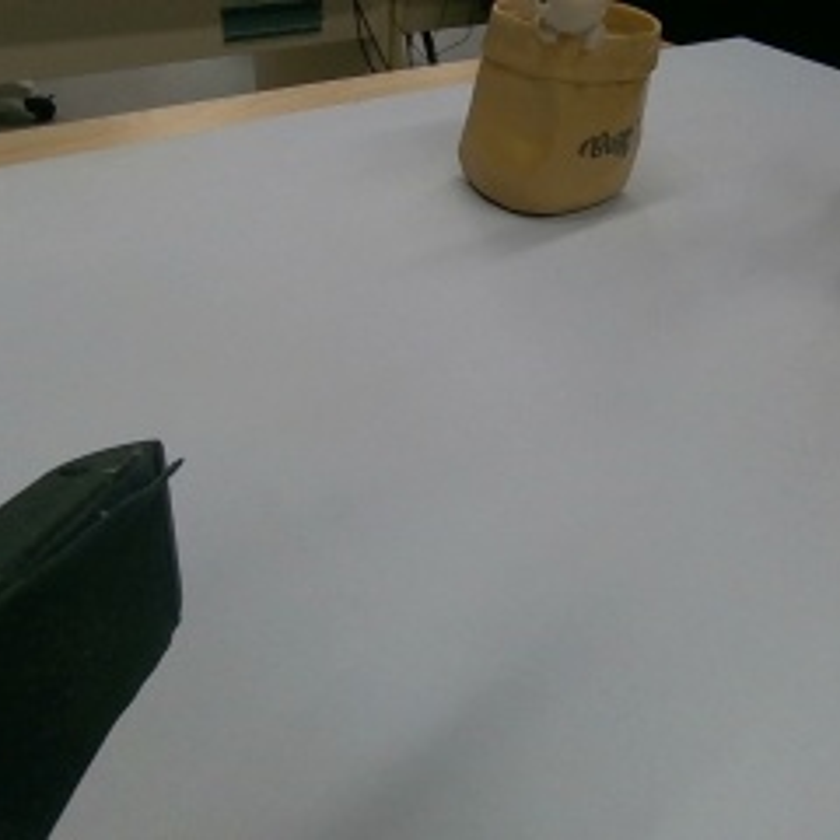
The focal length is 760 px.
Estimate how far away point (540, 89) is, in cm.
31.2
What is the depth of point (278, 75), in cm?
165.7
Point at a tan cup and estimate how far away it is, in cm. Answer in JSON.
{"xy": [551, 131], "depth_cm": 32.0}
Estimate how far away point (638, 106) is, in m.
0.338
